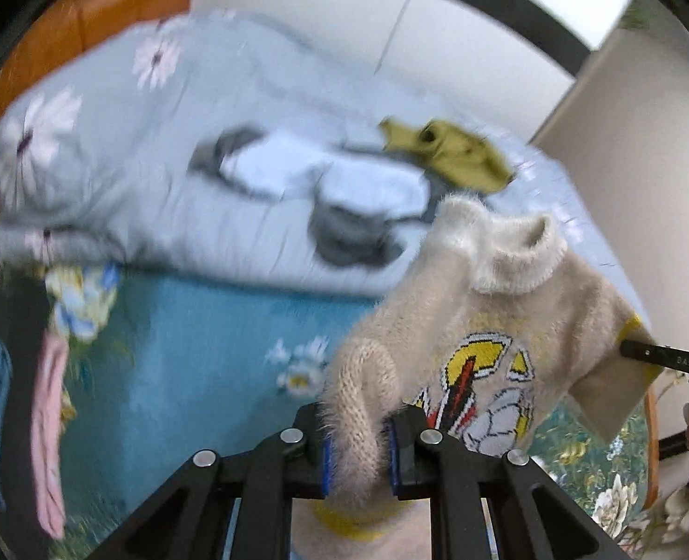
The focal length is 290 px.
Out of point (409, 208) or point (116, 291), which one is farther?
point (409, 208)

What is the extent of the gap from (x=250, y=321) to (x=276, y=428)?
15.5 cm

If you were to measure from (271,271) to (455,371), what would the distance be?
0.317 m

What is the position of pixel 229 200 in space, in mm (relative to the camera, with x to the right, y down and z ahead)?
(-184, -129, 424)

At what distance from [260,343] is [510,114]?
157.9 centimetres

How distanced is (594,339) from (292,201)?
1.483 feet

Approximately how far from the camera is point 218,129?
51.6cm

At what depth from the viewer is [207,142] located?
48.1 cm

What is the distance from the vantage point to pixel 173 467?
26.1cm

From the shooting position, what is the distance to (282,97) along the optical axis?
26.55 inches

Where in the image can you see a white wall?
(469, 28)

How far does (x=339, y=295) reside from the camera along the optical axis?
17.43 inches

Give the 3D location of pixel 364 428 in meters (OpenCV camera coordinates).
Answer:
(0.006, 0.046, 0.080)

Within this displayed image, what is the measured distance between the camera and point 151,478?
0.786 feet

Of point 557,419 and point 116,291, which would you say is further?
point 557,419

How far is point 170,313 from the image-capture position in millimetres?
368

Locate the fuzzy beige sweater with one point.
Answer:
[450,331]

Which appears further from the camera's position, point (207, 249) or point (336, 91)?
point (336, 91)

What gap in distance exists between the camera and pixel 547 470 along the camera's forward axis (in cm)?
37.0
